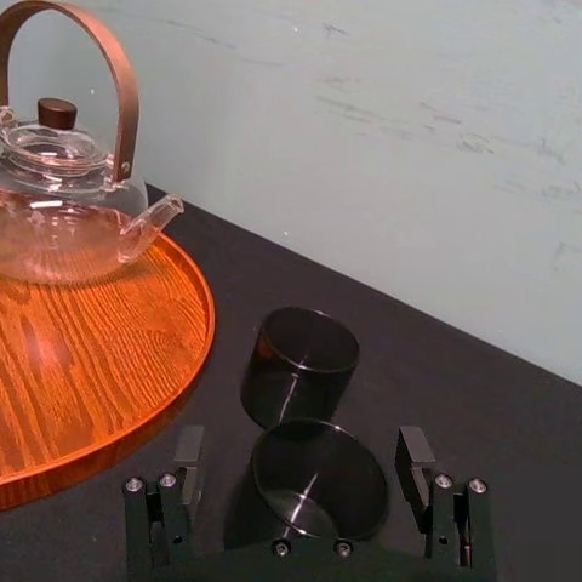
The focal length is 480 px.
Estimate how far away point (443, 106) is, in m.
0.431
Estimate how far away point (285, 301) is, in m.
0.441
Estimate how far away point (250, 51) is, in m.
0.482
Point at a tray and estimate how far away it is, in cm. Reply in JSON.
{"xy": [30, 387], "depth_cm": 27.9}
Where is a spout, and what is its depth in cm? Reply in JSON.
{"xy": [138, 235], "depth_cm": 36.0}
